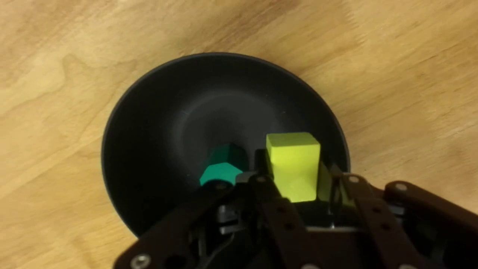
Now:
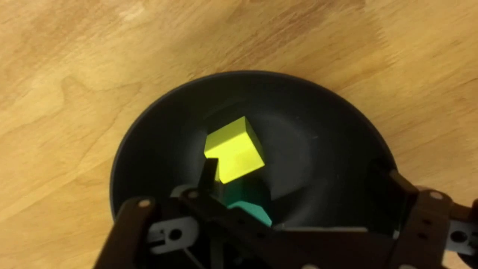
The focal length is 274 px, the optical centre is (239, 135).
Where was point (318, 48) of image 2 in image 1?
[296, 28]
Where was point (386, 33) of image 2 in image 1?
[356, 15]
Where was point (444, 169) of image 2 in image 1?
[407, 138]
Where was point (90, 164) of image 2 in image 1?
[90, 137]
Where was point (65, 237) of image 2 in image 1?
[68, 205]
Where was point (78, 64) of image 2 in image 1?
[77, 44]
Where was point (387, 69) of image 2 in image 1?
[357, 47]
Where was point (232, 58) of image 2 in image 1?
[219, 38]
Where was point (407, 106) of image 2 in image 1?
[375, 81]
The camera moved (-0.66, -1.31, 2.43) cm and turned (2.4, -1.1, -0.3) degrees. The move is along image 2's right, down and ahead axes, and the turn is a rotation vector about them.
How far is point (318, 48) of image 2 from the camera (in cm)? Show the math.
Match in image 1: (296, 28)
Lens distortion: small
Corrected for the turn = (296, 28) rotated by (-2.4, 1.1, 0.3) degrees = (301, 41)
Disparity in x = 301 − 318 = -17 px
Pixels from centre = 301 − 239 = 62 px
Depth = (focal length × move right − pixels from centre × move ahead) / disparity = (274 × (-0.66) − 62 × 2.43) / (-17) = (-180.84 − 150.66) / (-17) = -331.5 / (-17) = 19.5 cm
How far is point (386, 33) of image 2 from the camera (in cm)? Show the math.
Match in image 1: (356, 15)
Lens distortion: small
Corrected for the turn = (356, 15) rotated by (-2.4, 1.1, 0.3) degrees = (361, 28)
Disparity in x = 361 − 386 = -25 px
Pixels from centre = 361 − 239 = 122 px
Depth = (focal length × move right − pixels from centre × move ahead) / disparity = (274 × (-0.66) − 122 × 2.43) / (-25) = (-180.84 − 296.46) / (-25) = -477.3 / (-25) = 19.1 cm
